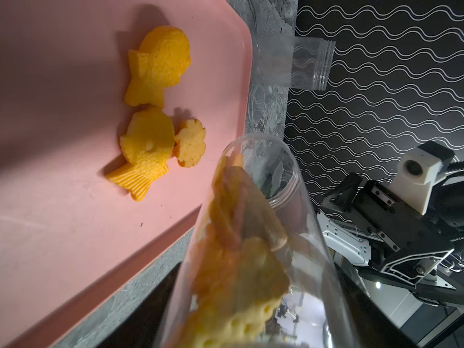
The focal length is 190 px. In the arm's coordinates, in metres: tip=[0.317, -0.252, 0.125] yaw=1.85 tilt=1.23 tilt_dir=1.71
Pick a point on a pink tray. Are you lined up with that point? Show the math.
Pink tray: pixel (72, 238)
Spot straight below the gripper: (100, 215)
Gap right in the picture: about -0.017 m
Gap up in the picture: about 0.000 m
Picture right, in the arm's axes = (cos(yaw), sin(yaw)) = (cos(1.85), sin(1.85)) = (-0.276, 0.961)
Picture up, in the arm's axes = (-sin(yaw), cos(yaw)) = (-0.961, -0.276)
Move = gap right * picture right + gap up * picture up = -0.017 * (-0.276, 0.961) + 0.000 * (-0.961, -0.276) = (0.005, -0.016) m
Goal = tip + move = (0.317, -0.252) + (0.005, -0.016) = (0.322, -0.268) m
Distance to move = sqrt(0.005^2 + (-0.016)^2) = 0.017 m
Lined up (within 0.02 m)? 0.017 < 0.02, so yes
